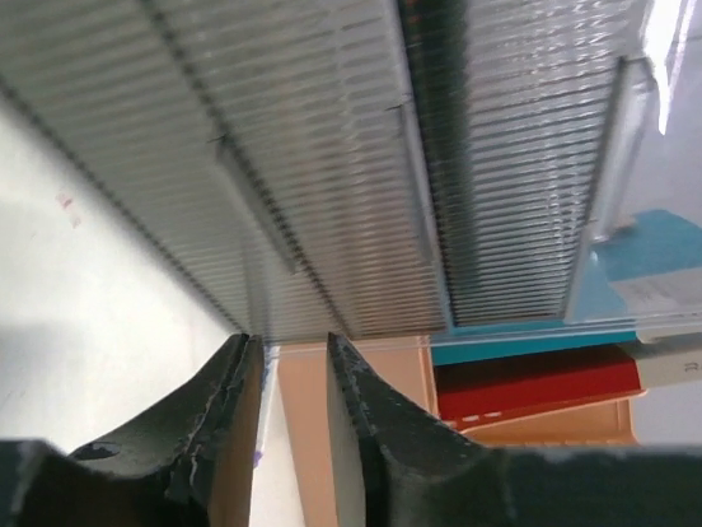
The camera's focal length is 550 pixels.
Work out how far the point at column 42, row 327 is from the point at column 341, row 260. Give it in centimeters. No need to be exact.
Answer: Roughly 11 cm.
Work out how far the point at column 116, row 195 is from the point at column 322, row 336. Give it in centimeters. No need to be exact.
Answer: Roughly 14 cm.
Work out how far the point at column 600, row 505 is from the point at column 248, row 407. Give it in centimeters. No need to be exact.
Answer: Roughly 8 cm.
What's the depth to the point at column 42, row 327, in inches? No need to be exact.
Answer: About 6 in from the camera.
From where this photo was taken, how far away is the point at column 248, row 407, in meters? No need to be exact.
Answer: Its depth is about 0.10 m.
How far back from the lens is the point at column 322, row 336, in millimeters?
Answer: Somewhere near 288 mm.
